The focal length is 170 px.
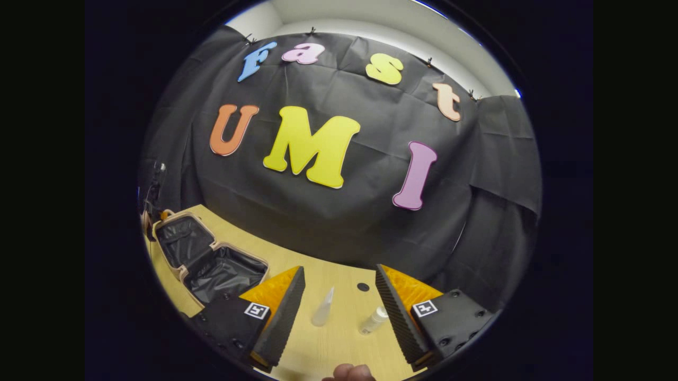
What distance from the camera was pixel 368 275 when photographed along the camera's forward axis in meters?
0.778

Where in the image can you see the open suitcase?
(209, 259)

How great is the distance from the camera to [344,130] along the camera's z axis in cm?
67.8

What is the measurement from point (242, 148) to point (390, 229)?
0.846 m

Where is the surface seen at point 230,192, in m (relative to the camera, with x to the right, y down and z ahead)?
(-0.541, -0.086, 0.784)

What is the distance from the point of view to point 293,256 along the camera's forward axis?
0.773m

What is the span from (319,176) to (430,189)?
0.512 m

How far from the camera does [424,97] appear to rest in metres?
0.625

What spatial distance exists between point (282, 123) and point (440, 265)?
3.976 feet

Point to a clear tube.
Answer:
(323, 308)

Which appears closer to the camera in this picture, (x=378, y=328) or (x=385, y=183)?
(x=378, y=328)

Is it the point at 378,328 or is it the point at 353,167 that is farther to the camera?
the point at 353,167

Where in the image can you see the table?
(344, 338)

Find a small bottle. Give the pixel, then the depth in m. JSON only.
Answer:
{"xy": [374, 320], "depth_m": 0.345}

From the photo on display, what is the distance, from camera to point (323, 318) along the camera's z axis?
379 mm

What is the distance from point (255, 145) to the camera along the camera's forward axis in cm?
72.5

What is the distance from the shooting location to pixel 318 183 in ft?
2.414

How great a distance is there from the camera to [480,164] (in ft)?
2.332

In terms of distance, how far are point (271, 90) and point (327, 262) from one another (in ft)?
3.386

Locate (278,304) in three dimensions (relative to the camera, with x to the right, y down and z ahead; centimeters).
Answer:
(-3.3, 6.4, 8.2)
